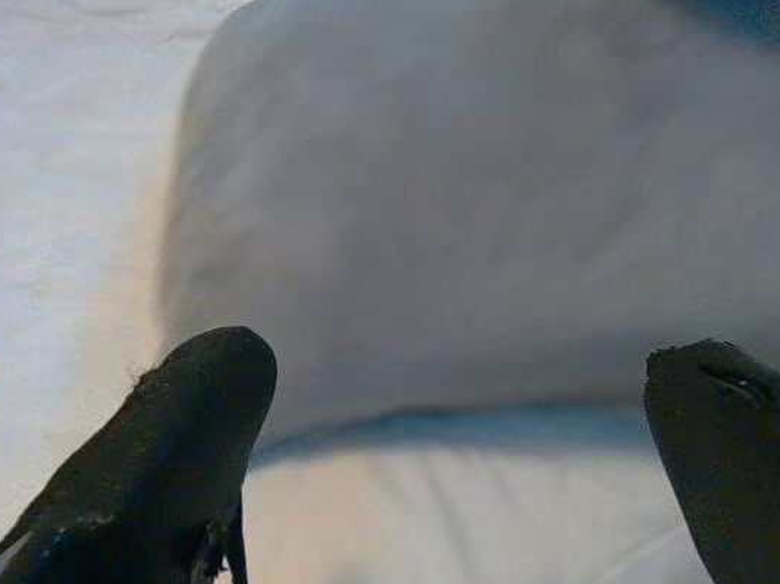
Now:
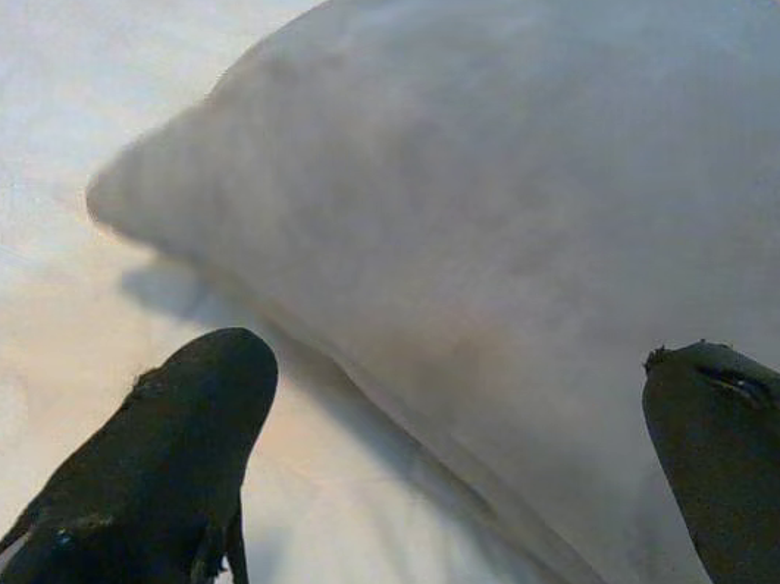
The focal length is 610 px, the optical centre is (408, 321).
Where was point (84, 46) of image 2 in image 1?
[18, 164]
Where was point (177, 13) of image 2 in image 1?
[90, 113]
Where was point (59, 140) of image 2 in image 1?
[17, 245]
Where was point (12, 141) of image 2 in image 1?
out of view
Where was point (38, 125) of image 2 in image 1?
out of view
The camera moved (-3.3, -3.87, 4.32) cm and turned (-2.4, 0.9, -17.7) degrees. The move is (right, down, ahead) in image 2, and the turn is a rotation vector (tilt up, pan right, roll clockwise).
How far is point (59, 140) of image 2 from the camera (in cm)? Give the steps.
Match in image 1: (17, 245)
Lens distortion: small
Corrected for the turn = (17, 245) rotated by (2.4, -0.9, 17.7) degrees = (46, 99)
Shift in y = 99 - 140 = -41 px
Pixels from centre = 99 - 321 = -222 px
Depth = (focal length · move down - pixels from centre · move ahead) / shift = (610 · (-3.87) - (-222) · 4.32) / (-41) = (-2360.7 - (-959.04)) / (-41) = -1401.66 / (-41) = 34.2 cm
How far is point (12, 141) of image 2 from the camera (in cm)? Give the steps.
Match in image 1: out of view, so can't triangulate
Estimated depth ≈ 34.6 cm
